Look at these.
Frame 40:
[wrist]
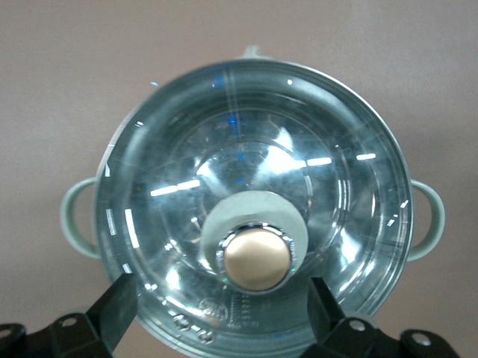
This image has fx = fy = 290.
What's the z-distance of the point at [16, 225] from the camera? About 35.6 cm.
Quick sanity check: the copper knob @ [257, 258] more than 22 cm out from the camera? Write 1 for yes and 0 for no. 0
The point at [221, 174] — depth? About 22.1 cm.
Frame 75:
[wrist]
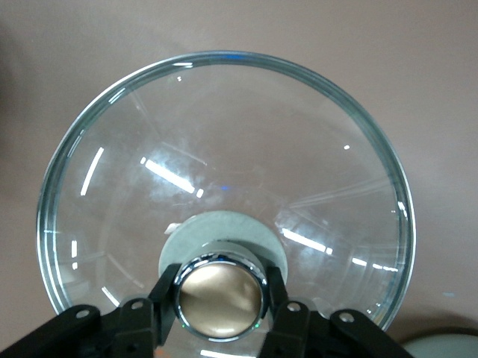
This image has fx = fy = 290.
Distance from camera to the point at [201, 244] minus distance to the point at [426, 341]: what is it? About -23.9 cm.
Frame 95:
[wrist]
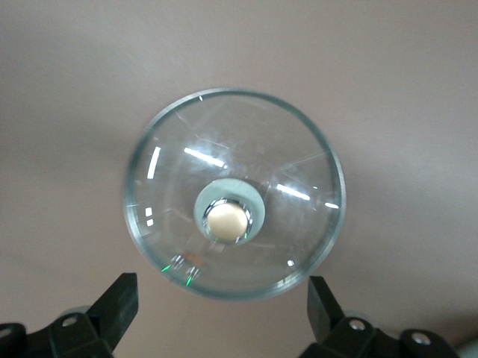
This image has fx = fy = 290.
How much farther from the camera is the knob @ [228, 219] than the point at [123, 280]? About 12.8 cm.
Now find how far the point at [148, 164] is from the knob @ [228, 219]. About 11.4 cm.
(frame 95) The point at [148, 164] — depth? About 31.5 cm.
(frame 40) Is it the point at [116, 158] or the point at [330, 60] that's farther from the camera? The point at [330, 60].
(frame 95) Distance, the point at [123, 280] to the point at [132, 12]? About 26.4 cm.
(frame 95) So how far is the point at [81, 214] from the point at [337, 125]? About 30.1 cm.
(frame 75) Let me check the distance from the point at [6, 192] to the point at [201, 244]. About 38.9 cm.
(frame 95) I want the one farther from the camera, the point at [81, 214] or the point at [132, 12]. The point at [81, 214].
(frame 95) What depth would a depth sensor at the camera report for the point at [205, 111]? About 30.0 cm.
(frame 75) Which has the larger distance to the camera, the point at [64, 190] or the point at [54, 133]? The point at [54, 133].
